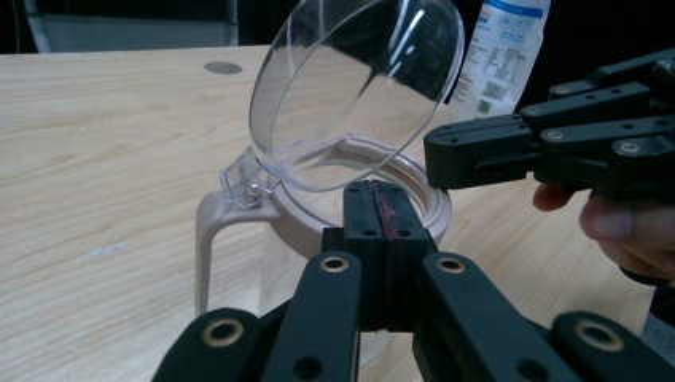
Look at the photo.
1. Work out how far the spot at (327, 239) is from the spot at (352, 209). Report lengths in cm.
1.1 cm
2. Depth-wise, the spot at (101, 97) or the spot at (352, 209): which comes first?
The spot at (352, 209)
3. Please report the distance between the lens and the spot at (129, 269). Report lengths in cm.
19.8 cm
4. Where along the depth axis is the spot at (378, 239), counting from the camera, in cm?
8.1 cm
